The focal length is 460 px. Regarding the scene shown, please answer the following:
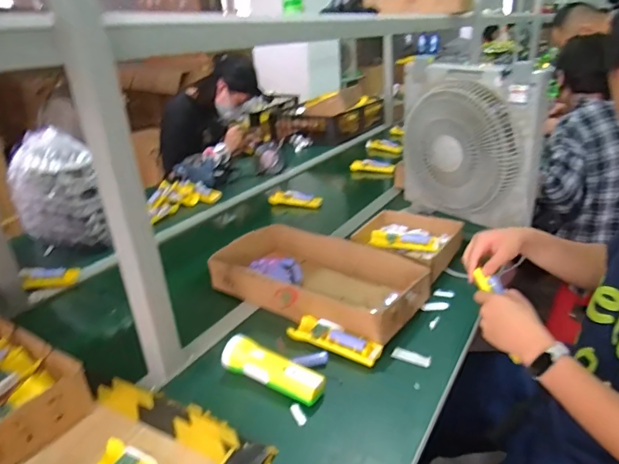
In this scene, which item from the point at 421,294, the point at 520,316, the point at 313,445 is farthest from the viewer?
the point at 421,294

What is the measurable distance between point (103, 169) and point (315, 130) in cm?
159.0

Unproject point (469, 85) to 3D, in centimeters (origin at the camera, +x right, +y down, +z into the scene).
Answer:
(36.4, -33.2, 103.1)

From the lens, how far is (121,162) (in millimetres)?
638

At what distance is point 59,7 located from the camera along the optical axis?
1.814 ft

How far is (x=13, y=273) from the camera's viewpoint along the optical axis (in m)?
0.996

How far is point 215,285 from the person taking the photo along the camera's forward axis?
3.241 ft

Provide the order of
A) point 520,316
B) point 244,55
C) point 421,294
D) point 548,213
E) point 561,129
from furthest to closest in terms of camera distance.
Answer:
point 244,55, point 548,213, point 561,129, point 421,294, point 520,316

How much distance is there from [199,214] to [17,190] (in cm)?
45.6

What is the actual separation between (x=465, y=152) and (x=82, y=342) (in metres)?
0.905

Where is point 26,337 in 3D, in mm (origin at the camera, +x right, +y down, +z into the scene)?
(-441, 166, 751)

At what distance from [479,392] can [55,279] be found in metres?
0.953

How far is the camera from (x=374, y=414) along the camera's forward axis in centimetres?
65.3

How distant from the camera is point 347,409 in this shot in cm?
66.7

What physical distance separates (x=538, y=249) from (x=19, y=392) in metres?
0.819

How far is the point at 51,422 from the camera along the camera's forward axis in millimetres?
636

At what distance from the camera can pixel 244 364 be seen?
2.368ft

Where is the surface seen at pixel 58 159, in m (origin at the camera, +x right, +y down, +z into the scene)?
(-0.605, -0.176, 1.157)

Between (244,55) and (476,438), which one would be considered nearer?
(476,438)

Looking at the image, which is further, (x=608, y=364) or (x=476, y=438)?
(x=476, y=438)

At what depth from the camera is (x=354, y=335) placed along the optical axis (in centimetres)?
76.6

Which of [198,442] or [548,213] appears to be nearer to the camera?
[198,442]

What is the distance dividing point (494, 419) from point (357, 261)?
1.411ft
